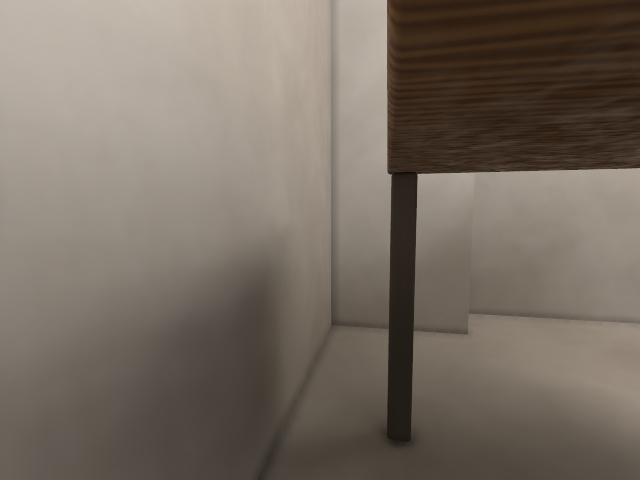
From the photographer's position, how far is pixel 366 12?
1.443 metres

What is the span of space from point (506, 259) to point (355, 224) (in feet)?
2.857

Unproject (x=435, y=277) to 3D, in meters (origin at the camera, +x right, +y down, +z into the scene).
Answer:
(0.543, 0.176, 1.498)

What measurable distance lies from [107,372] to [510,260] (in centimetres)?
186.9

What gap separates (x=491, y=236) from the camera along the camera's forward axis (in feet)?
5.661

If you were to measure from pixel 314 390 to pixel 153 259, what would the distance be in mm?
836

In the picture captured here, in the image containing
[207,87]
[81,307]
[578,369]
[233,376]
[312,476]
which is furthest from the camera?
[578,369]

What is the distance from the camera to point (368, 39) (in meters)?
1.453

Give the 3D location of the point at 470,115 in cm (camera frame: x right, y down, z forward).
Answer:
(13.6, -11.2, 28.8)

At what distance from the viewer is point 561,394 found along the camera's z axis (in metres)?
1.017

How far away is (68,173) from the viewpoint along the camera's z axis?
27.7cm

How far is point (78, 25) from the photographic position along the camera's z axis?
0.284 meters

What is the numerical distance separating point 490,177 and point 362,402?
1346 mm

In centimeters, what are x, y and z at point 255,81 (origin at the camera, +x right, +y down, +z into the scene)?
(-13.4, -32.8, 66.0)

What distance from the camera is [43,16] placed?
255 millimetres

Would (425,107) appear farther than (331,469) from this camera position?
No

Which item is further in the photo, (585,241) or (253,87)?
(585,241)

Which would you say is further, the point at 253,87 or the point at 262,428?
the point at 262,428

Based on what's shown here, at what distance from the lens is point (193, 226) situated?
1.500 ft

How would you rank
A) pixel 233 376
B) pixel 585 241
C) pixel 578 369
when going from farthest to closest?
pixel 585 241 → pixel 578 369 → pixel 233 376

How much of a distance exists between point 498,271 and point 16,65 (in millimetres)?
1942

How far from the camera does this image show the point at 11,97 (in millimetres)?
234

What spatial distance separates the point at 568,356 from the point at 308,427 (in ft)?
3.614
